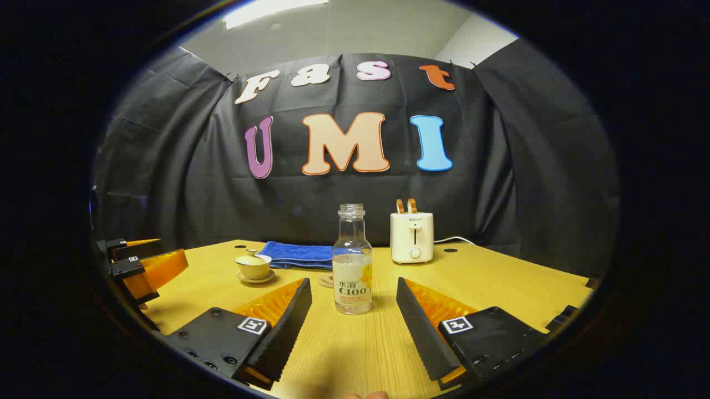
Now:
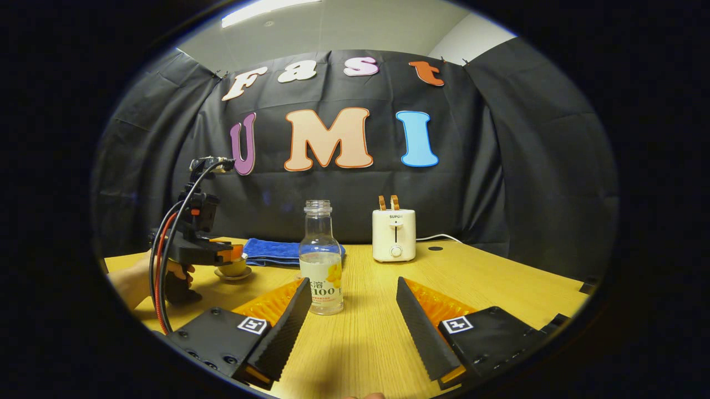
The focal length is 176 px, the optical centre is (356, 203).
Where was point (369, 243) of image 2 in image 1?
[386, 245]
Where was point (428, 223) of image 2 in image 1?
[443, 225]
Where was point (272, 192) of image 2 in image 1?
[289, 195]
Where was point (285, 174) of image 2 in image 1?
[302, 178]
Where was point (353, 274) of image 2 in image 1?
[374, 275]
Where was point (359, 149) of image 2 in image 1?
[376, 154]
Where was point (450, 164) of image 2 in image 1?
[464, 168]
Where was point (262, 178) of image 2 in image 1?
[279, 182]
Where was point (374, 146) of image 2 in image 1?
[390, 150]
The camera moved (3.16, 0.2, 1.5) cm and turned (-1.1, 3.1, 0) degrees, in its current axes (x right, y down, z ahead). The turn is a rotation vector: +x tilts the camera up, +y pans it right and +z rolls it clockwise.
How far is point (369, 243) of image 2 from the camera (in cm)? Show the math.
Same point in image 1: (386, 245)
Lens distortion: small
Corrected for the turn = (386, 245) rotated by (1.1, -3.1, 0) degrees = (376, 241)
Disparity in x = 376 − 369 = 7 px, too small to triangulate
Depth by eye ≈ 71.9 cm
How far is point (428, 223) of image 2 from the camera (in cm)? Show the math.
Same point in image 1: (443, 225)
Lens distortion: too large to triangulate
Depth by eye ≈ 68.5 cm
